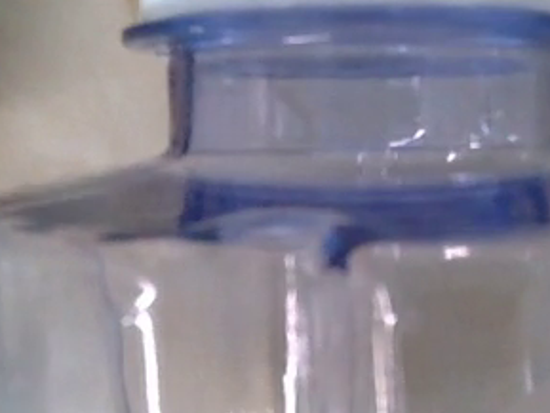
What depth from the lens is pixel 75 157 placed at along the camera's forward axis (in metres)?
0.149

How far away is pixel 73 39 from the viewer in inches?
5.90

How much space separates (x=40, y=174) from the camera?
150 mm

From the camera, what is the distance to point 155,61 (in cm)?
14.7

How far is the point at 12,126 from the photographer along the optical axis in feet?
0.495

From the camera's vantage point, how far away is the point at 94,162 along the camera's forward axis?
148 mm

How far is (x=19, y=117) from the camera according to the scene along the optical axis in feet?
0.495
